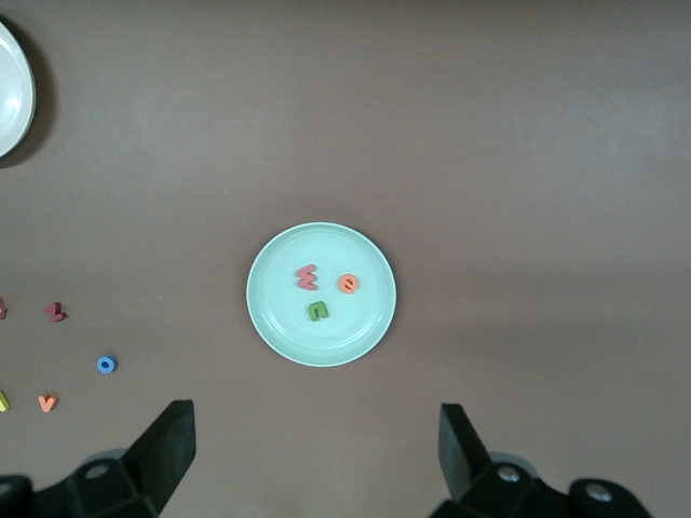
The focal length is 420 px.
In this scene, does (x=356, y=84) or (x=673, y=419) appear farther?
(x=673, y=419)

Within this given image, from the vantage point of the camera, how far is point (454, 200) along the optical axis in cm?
55.6

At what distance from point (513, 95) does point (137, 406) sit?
0.69m

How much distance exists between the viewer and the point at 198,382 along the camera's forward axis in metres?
0.61

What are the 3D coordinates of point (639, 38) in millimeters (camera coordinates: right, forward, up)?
(363, 516, 278)

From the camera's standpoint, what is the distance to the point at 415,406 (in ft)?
2.00

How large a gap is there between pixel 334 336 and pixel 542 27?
48.2 cm

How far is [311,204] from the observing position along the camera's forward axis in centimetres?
56.2

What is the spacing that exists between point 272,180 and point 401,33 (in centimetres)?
24.7

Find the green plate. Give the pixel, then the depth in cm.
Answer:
(366, 324), 58.2 cm

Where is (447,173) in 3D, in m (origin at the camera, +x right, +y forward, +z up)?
(0.131, 0.551, 0.115)

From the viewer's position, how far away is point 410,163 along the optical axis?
0.55 m

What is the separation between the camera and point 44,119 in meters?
0.55

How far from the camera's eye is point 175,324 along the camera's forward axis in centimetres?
59.7

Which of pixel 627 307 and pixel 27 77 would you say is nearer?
pixel 27 77

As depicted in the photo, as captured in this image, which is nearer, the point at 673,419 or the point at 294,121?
the point at 294,121

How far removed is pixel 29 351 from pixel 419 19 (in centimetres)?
71.4

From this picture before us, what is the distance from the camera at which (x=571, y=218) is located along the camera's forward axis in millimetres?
557
